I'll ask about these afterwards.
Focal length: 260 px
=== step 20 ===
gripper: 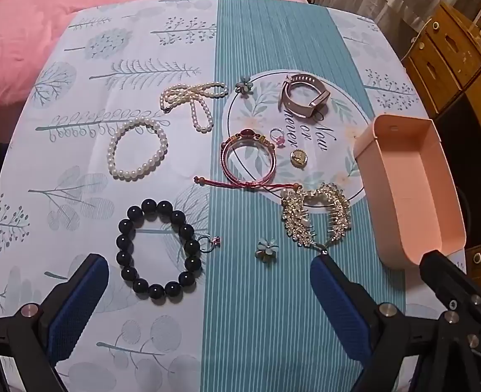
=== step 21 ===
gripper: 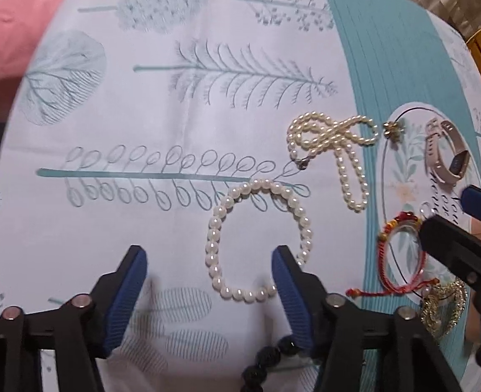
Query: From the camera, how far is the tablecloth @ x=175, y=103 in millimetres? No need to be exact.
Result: ~163 millimeters.
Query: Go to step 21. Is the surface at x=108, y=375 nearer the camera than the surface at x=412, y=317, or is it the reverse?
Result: The surface at x=412, y=317.
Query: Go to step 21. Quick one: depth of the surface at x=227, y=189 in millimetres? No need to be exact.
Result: ~159 millimeters.
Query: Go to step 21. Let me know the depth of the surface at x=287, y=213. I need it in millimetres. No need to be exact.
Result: ~164 millimeters.
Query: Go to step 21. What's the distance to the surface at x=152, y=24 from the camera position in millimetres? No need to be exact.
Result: ~173 millimeters.
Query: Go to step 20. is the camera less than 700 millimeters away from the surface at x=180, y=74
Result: Yes.
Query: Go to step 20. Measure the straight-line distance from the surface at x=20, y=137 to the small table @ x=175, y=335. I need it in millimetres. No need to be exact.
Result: ~311 millimeters.
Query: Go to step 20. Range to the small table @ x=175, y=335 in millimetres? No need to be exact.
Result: ~206 millimeters.
